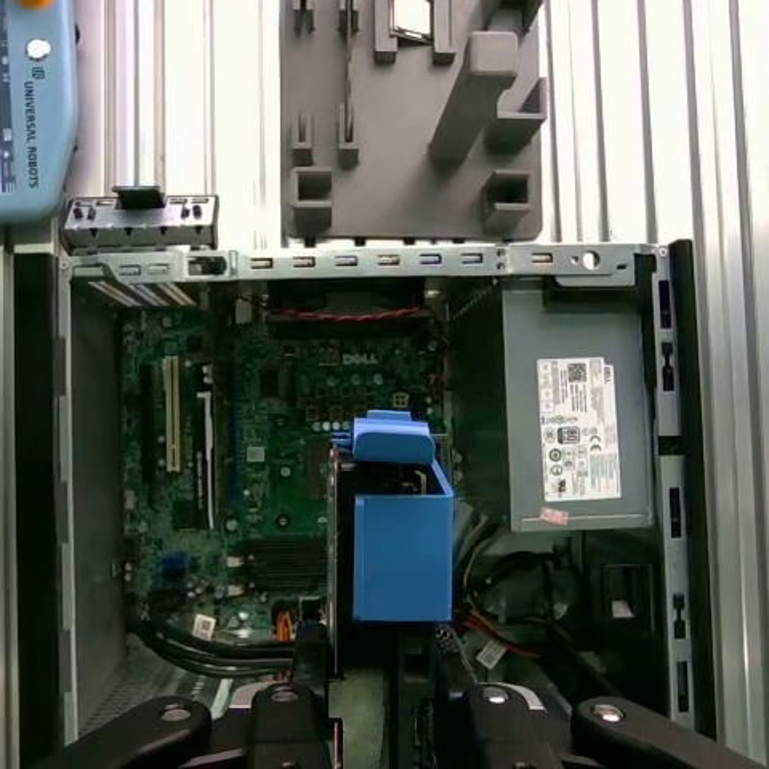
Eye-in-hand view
[request] Relative position in the image: is the white sticker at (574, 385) right or left of the motherboard at (239, 401)?
[reply] Right.
[request] Does the white sticker measure under 0.092 meters across?
[reply] Yes.
